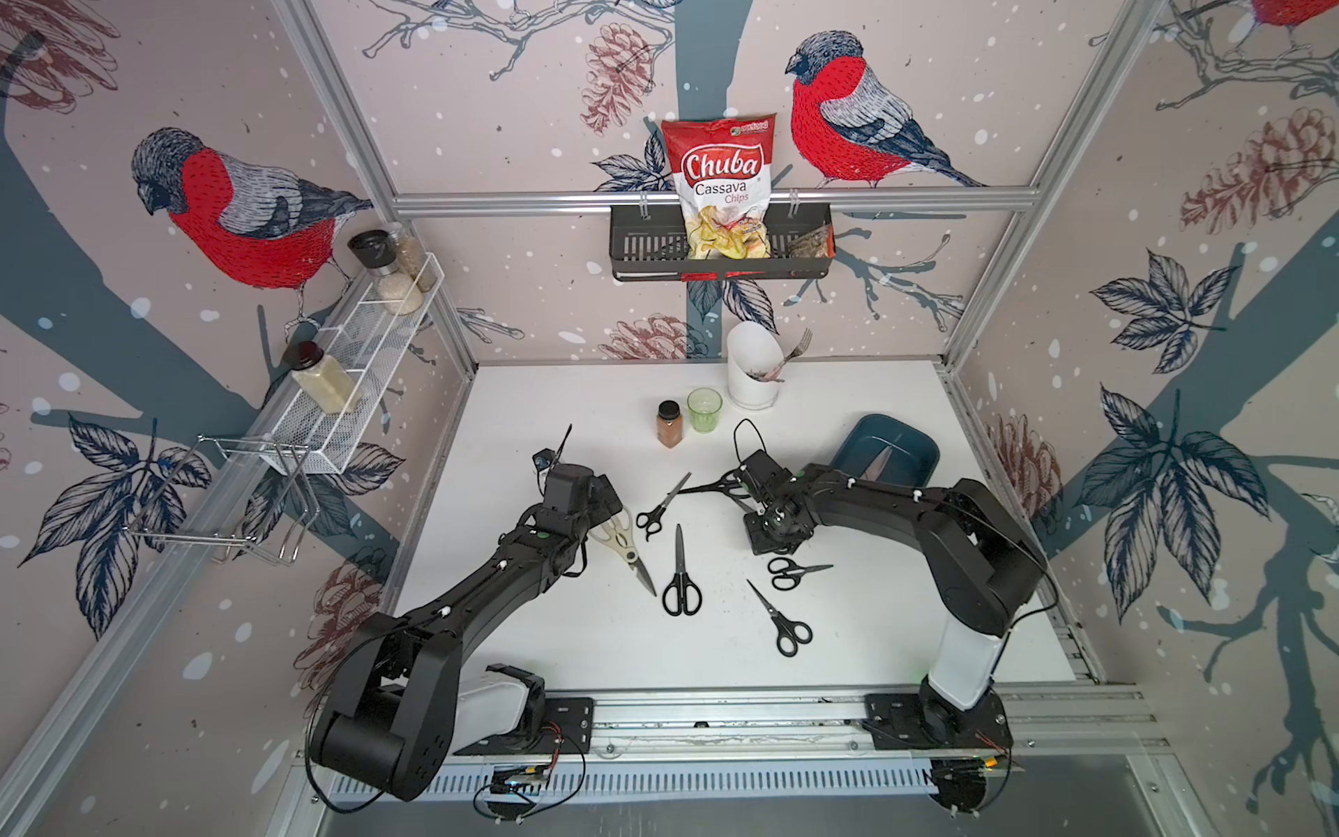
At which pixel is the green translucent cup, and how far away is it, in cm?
(704, 404), 109.0 cm
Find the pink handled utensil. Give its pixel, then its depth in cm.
(805, 342), 105.1 cm
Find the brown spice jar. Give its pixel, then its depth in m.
(670, 418), 1.008 m
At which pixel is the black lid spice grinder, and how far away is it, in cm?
(376, 251), 78.7 cm
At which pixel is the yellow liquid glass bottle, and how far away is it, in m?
(323, 379), 0.673 m
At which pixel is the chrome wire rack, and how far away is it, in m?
(263, 501), 0.699 m
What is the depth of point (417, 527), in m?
1.02
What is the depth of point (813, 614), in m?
0.85
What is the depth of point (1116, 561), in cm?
80.9
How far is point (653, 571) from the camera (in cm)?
90.4
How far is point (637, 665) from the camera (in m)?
0.81
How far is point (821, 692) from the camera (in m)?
0.78
